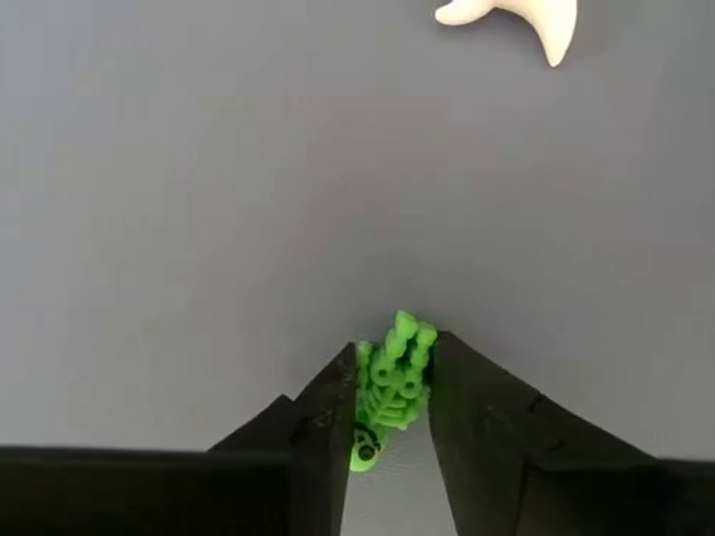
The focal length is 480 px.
How distant is the surface at 544,362 from the green trinket at 388,390? Use inches. Reply in plain English.
Approximately 1.3 in.
Find the distance between the green trinket at 388,390 and the camera. Use inches. Reply in plain English.
3.9 in.
depth from camera for the surface at 548,344
Use inches. Reply in plain English.
The camera is 4.0 in from the surface at 548,344.
